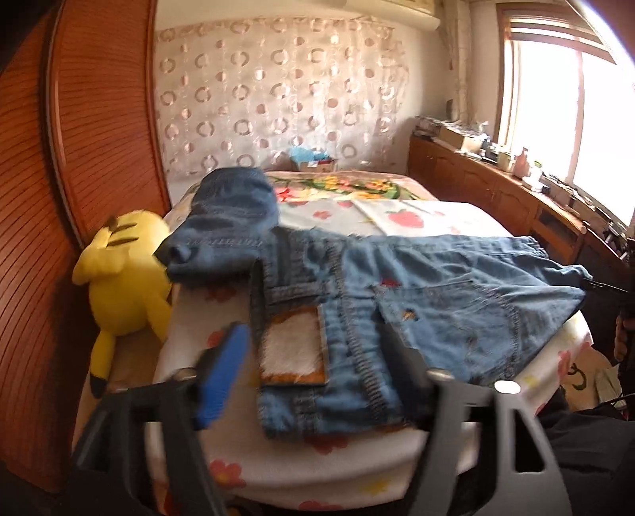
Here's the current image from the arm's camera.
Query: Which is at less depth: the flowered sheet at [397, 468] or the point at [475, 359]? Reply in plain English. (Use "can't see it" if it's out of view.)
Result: The flowered sheet at [397, 468] sits closer.
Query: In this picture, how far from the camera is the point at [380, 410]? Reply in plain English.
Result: Estimated at 151 mm.
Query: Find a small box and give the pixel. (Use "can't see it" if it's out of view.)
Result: [314, 165]
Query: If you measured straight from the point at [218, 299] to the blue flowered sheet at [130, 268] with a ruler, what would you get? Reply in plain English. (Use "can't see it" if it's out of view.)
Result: can't see it
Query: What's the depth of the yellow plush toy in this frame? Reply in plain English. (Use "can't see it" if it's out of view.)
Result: Close to 387 mm.
